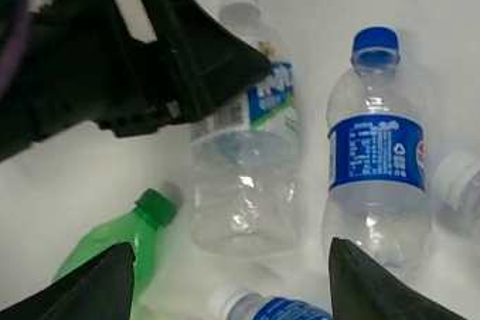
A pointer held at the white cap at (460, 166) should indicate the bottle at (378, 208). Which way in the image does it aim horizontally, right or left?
Left.
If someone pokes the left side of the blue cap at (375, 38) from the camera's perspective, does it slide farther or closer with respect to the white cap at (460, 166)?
Closer.
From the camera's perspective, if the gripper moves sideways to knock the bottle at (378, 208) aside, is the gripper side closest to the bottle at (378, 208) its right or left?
Right.
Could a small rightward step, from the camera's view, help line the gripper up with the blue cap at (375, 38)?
Yes.
